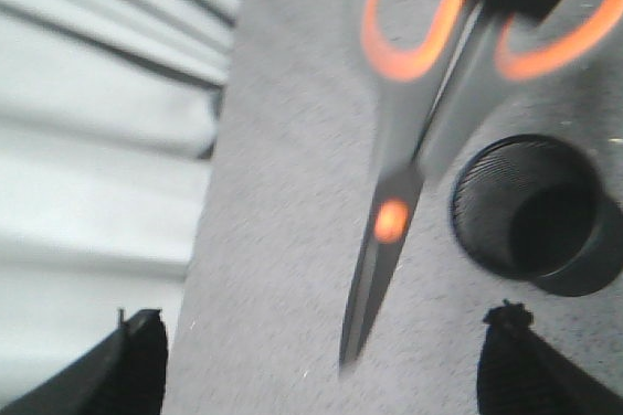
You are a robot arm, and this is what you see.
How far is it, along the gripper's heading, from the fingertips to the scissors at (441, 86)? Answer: Estimated 0.078 metres.
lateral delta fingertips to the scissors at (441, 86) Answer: Approximately 0.039 metres right.
